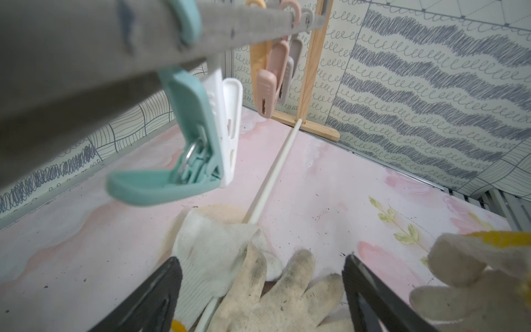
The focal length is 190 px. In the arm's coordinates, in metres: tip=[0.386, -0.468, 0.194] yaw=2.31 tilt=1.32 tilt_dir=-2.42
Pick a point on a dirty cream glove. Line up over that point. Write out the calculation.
Dirty cream glove: at (290, 309)
Going straight down, the gripper lands at: (250, 326)
Gap right in the image ≈ 0.045 m
Gap up in the image ≈ 0.016 m
Image right, in the arm's axes = (cos(yaw), sin(yaw)) = (cos(2.31), sin(2.31)) = (-0.674, 0.739)
Image up, in the arm's axes = (-sin(yaw), cos(yaw)) = (-0.739, -0.674)
Move = gap right · image right + gap up · image up = 0.045 · (-0.674, 0.739) + 0.016 · (-0.739, -0.674) = (-0.042, 0.022) m
Goal = tip + move = (0.386, -0.468) + (-0.042, 0.022) = (0.344, -0.446) m
Distance to move = √((-0.042)² + 0.022²) = 0.047 m
Lined up to begin with (within 0.02 m)? 0.047 ≥ 0.02, so no
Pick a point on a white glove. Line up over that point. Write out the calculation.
White glove: at (211, 243)
Going straight down, the gripper lands at: (250, 326)
Gap right in the image ≈ -0.053 m
Gap up in the image ≈ 0.074 m
Image right, in the arm's axes = (cos(yaw), sin(yaw)) = (cos(2.31), sin(2.31)) = (-0.674, 0.739)
Image up, in the arm's axes = (-sin(yaw), cos(yaw)) = (-0.739, -0.674)
Move = gap right · image right + gap up · image up = -0.053 · (-0.674, 0.739) + 0.074 · (-0.739, -0.674) = (-0.019, -0.089) m
Goal = tip + move = (0.386, -0.468) + (-0.019, -0.089) = (0.367, -0.557) m
Distance to move = √((-0.019)² + (-0.089)²) = 0.091 m
Lined up to begin with (within 0.02 m)? 0.091 ≥ 0.02, so no
